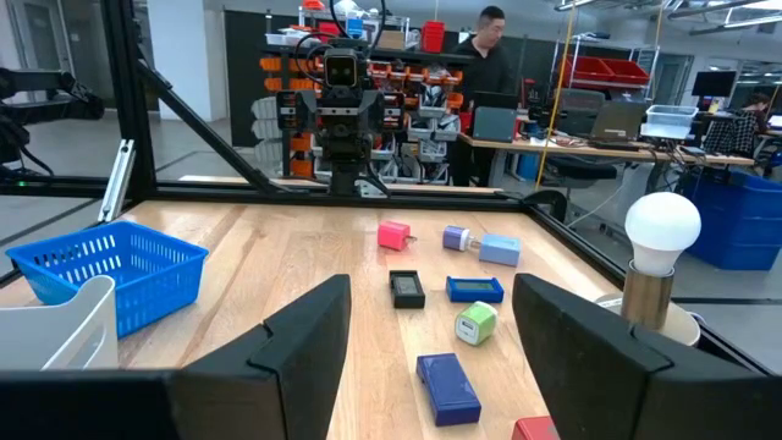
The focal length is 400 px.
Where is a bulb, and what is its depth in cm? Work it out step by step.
Pixel: (664, 218)
Edge pixels: (663, 192), (663, 275)
Apparent span = 275 − 192 = 83 px
Physical span ≈ 7.7 cm
Depth = focal length × physical span / apparent span = 400 × 7.7 / 83 = 37.1 cm
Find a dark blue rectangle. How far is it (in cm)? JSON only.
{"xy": [455, 402], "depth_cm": 28.6}
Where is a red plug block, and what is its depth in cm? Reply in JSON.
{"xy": [395, 231], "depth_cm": 57.1}
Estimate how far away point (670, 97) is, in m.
4.830
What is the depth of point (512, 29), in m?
4.742
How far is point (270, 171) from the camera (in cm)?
277.6
